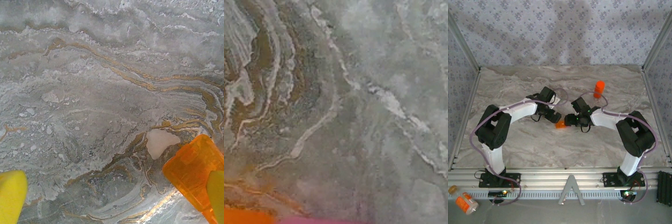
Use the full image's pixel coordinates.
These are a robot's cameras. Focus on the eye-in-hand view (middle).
relative depth the spot at pixel (263,192) wrt the spot at pixel (426,190): 0.021 m
the spot at pixel (305,166) range from camera: 0.115 m
the spot at pixel (379,172) camera depth: 0.106 m
the spot at pixel (328,200) camera range: 0.113 m
